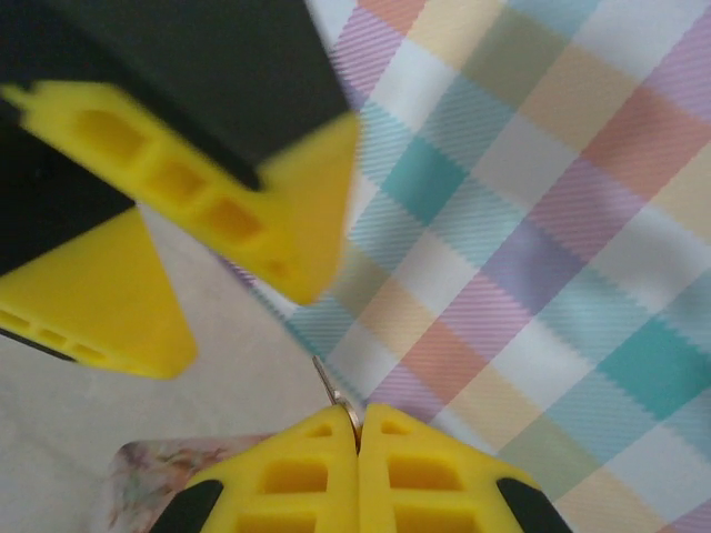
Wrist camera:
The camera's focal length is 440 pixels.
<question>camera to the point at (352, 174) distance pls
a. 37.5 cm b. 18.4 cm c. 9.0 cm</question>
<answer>c.</answer>
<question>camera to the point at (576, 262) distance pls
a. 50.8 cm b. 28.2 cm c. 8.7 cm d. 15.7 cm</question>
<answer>a.</answer>
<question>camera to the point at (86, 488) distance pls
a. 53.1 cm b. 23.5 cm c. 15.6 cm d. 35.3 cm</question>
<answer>d.</answer>
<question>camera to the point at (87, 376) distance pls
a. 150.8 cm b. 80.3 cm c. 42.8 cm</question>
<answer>c.</answer>
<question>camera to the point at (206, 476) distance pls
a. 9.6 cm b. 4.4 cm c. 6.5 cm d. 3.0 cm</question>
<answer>c.</answer>
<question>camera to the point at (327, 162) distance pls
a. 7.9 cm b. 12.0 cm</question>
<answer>a.</answer>
